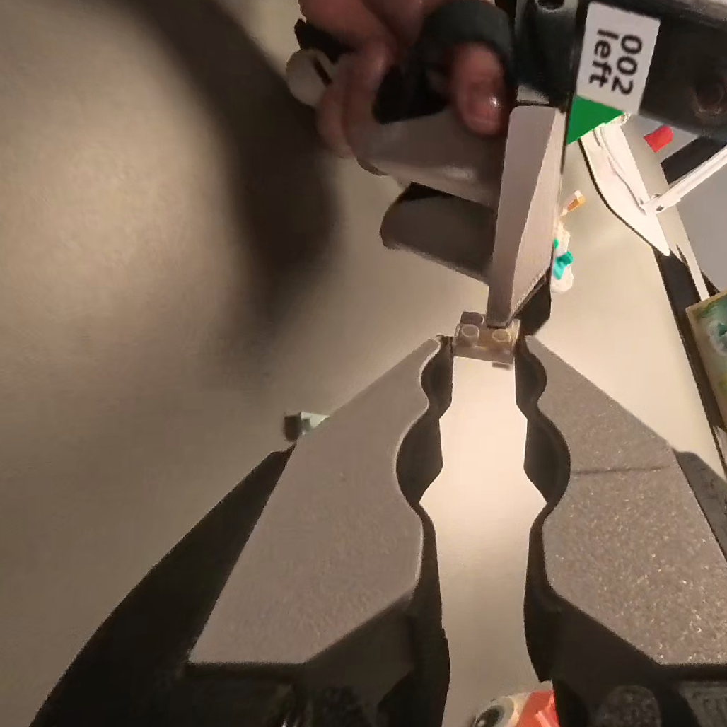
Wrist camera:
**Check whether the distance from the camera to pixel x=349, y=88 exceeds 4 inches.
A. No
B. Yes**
B. Yes

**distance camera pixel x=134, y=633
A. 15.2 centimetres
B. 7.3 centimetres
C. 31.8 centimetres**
B. 7.3 centimetres

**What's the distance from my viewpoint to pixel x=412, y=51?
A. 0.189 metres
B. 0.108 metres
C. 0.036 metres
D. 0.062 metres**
A. 0.189 metres

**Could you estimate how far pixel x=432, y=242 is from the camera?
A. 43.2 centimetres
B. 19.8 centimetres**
B. 19.8 centimetres

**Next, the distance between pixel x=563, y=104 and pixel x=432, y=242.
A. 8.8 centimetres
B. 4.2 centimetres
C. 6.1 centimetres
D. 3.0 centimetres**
C. 6.1 centimetres

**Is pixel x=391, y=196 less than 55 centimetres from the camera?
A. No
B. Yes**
B. Yes

